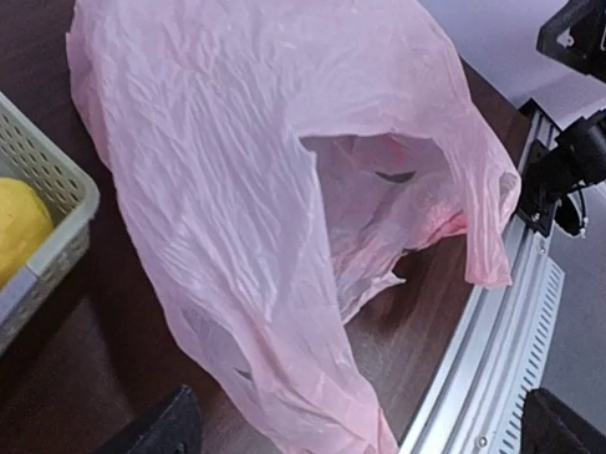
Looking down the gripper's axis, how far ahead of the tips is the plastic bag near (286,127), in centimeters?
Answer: 6.5 centimeters.
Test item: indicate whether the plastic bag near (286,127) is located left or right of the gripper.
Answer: Left.
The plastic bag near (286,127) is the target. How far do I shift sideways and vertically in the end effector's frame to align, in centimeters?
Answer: 2.4 centimeters to the left; 5.4 centimeters up.
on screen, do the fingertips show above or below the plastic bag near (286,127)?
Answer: Below.
